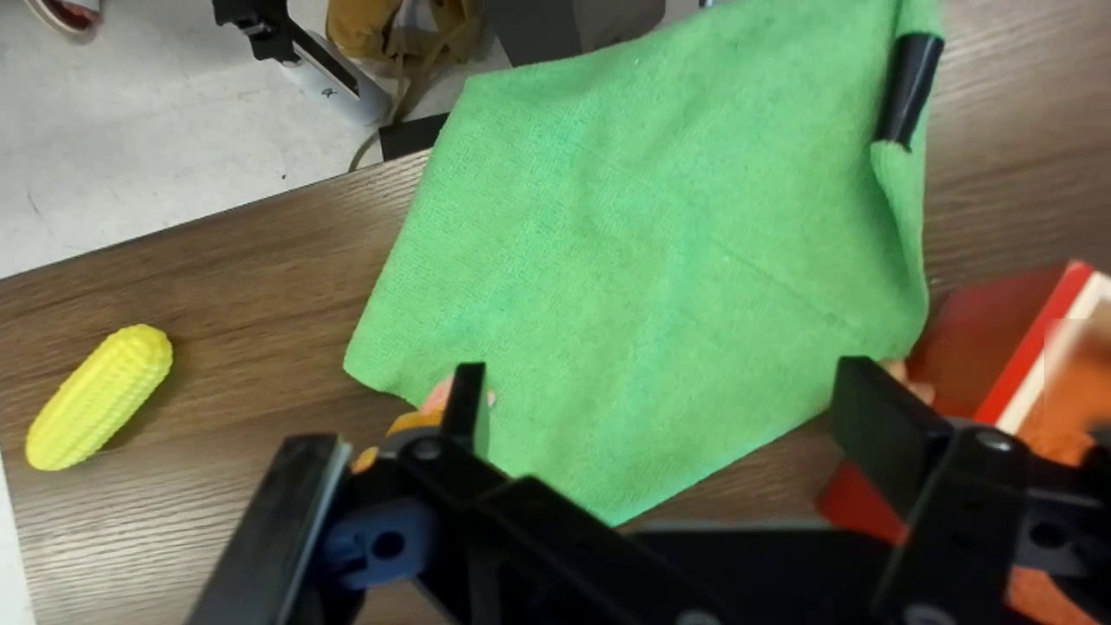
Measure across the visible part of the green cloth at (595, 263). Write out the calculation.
True size ≈ 23.9 cm
Edges: (386, 263), (923, 263)
Size in the image = 923 - 386 = 537 px
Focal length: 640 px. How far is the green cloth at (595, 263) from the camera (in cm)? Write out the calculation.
Depth = focal length × true size / size in the image = 640 × 23.9 / 537 = 28.5 cm
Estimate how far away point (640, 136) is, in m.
0.292
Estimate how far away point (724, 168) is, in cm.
28.9
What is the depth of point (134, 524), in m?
0.337
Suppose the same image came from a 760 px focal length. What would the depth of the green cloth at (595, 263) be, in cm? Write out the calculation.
Depth = focal length × true size / size in the image = 760 × 23.9 / 537 = 33.8 cm
